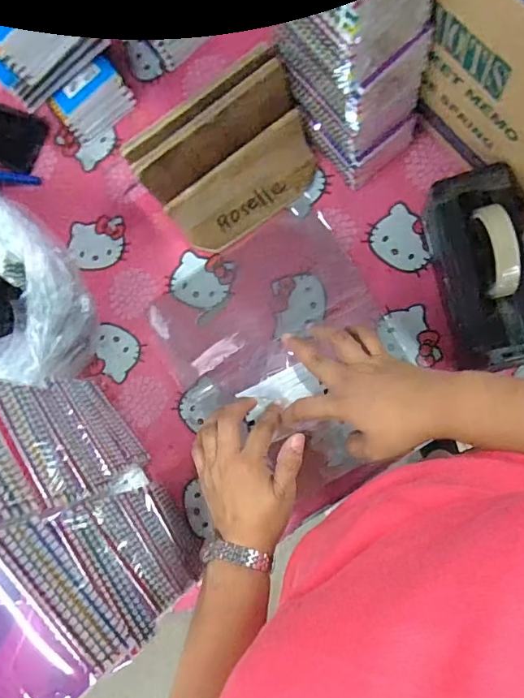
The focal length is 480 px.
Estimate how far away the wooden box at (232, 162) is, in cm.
55.0
